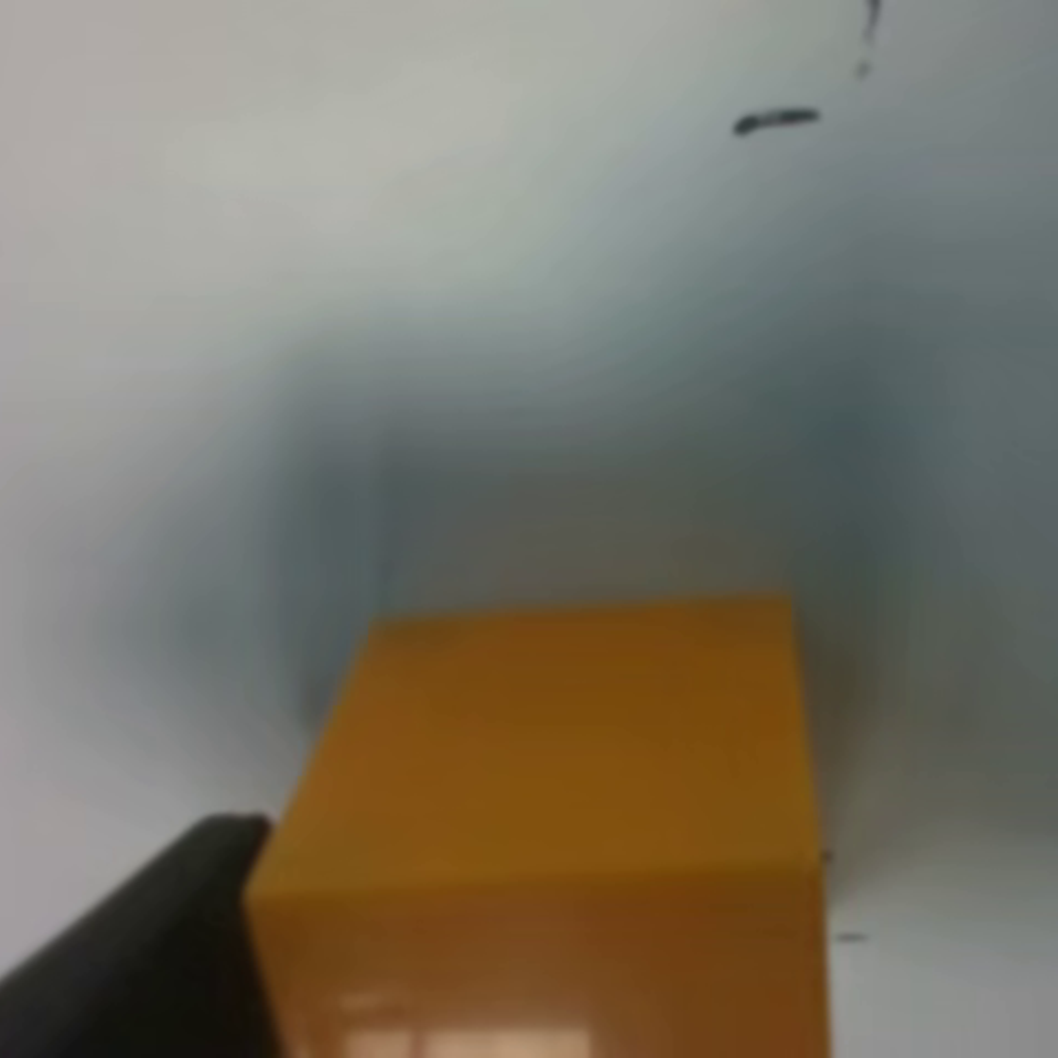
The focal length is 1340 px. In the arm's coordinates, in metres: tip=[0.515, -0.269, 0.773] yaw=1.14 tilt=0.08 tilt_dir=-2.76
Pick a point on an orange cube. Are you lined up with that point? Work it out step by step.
Orange cube: pixel (549, 814)
Going straight down, the gripper lands at: (682, 865)
Gap right in the image ~ -0.010 m
Gap up in the image ~ 0.015 m
Image right, in the arm's axes = (cos(yaw), sin(yaw)) = (cos(1.14), sin(1.14)) = (0.418, 0.909)
Image up, in the arm's axes = (-sin(yaw), cos(yaw)) = (-0.909, 0.418)
Move = gap right * image right + gap up * image up = -0.010 * (0.418, 0.909) + 0.015 * (-0.909, 0.418) = (-0.018, -0.003) m
Target = tip + move = (0.515, -0.269) + (-0.018, -0.003) = (0.497, -0.272) m
Distance to move = sqrt((-0.018)**2 + (-0.003)**2) = 0.018 m
Lined up (within 0.02 m)? 0.018 < 0.02, so yes
